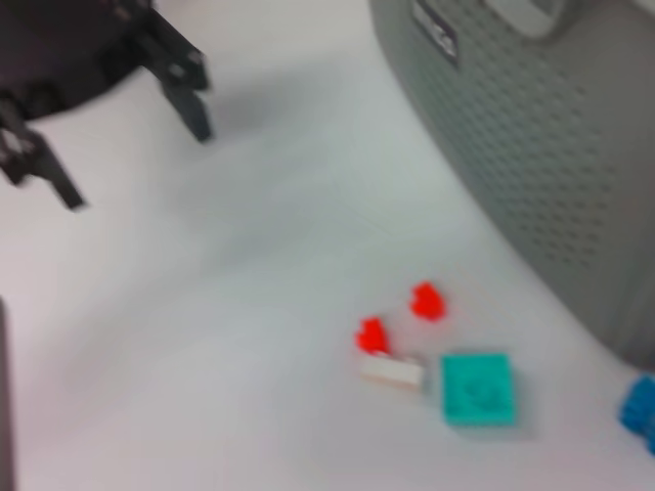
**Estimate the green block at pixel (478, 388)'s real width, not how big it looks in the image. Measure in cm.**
Maybe 3.2 cm.

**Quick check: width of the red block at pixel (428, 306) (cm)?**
Maybe 1.7 cm.

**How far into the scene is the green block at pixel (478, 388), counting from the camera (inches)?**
Somewhere near 11.6 in.

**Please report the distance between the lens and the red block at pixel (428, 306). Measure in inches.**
Its depth is about 12.8 in.

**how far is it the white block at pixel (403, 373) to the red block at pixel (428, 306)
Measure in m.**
It's about 0.037 m.

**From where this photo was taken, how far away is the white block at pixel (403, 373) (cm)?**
It's roughly 31.6 cm from the lens.

